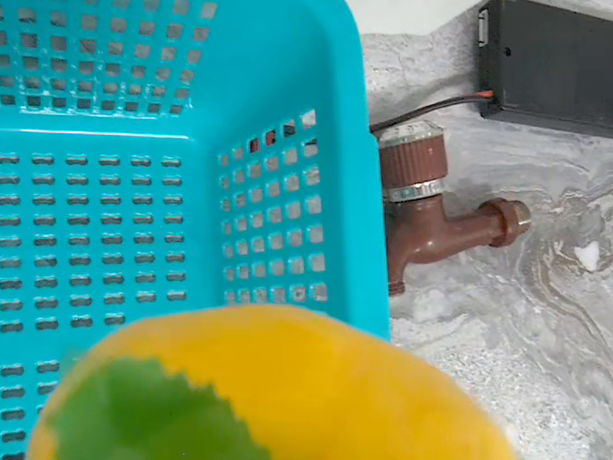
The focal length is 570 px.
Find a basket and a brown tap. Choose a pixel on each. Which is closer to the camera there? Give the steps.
Basket: pixel (13, 126), depth ≈ 26.0 cm
Brown tap: pixel (428, 237), depth ≈ 31.5 cm
Compare the depths: 26.0 < 31.5
Answer: basket
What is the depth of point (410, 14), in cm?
30.4
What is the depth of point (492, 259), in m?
0.353
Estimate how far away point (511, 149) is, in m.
0.366
